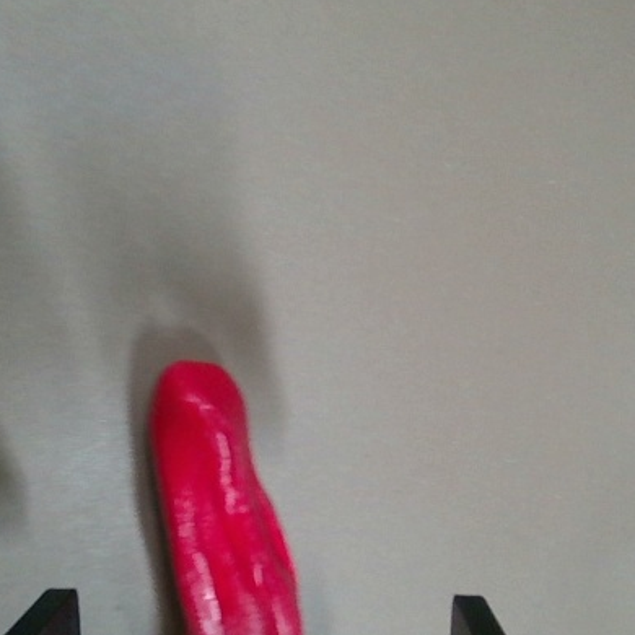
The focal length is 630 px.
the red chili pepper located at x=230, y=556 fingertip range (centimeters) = 2.2
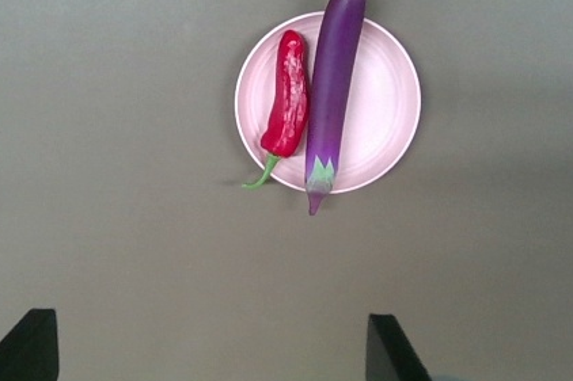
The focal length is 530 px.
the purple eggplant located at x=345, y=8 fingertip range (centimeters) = 40.2
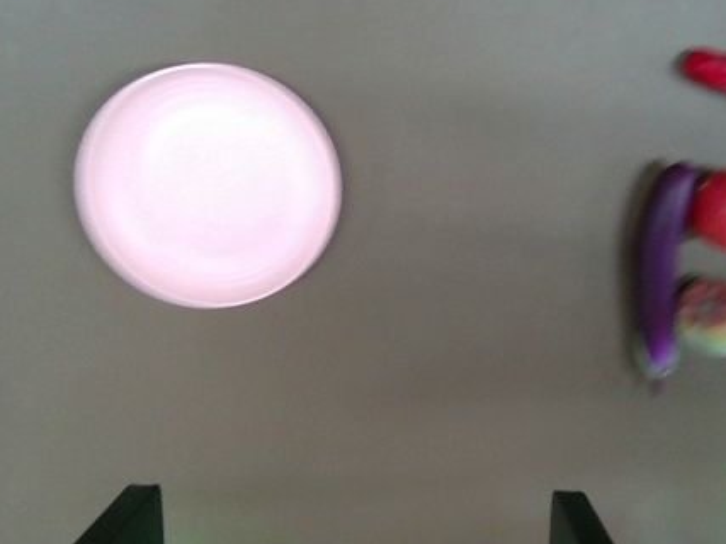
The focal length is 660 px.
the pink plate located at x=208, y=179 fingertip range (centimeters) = 42.8
